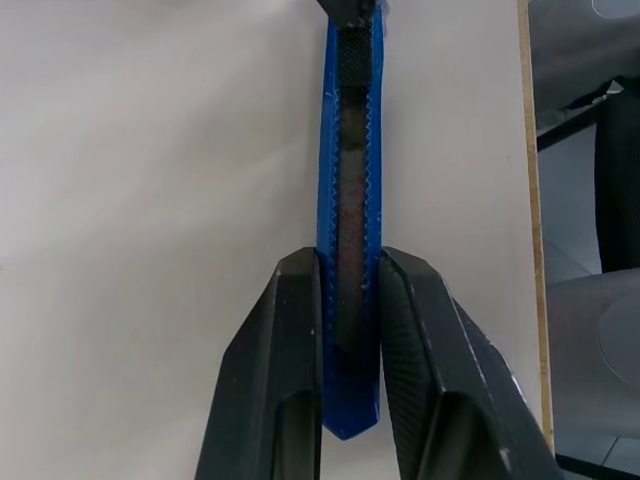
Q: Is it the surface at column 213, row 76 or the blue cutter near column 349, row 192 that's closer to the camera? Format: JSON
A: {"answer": "blue cutter near column 349, row 192"}
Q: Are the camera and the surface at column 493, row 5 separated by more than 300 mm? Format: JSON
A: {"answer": false}
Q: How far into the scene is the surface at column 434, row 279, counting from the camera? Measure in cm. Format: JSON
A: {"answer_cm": 7.8}
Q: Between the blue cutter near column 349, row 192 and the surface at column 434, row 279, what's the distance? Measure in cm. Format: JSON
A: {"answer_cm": 2.9}
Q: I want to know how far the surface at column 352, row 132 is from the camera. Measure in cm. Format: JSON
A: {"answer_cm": 10.1}
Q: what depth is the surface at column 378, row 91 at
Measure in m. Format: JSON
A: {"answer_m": 0.103}
